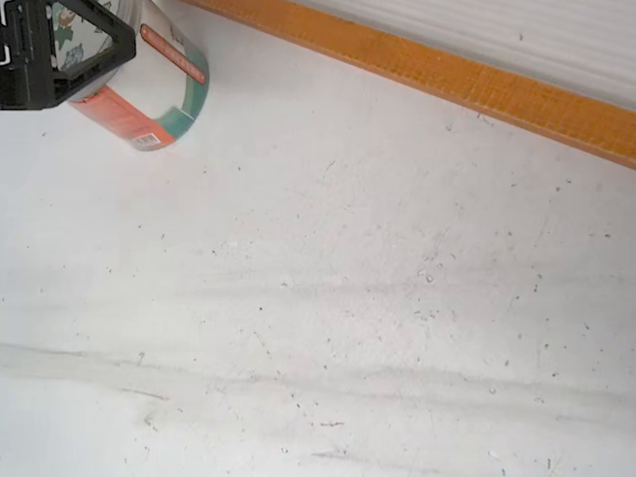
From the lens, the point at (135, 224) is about 41.1 centimeters away.
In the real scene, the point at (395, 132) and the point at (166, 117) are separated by 16.0 centimeters, point to point.
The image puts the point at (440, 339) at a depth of 29.4 centimeters.
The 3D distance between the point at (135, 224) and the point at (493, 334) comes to 25.6 centimeters.
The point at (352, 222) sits 33.6 centimeters from the camera.
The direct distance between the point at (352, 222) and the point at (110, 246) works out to 18.8 centimeters.
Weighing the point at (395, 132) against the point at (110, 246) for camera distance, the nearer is the point at (395, 132).
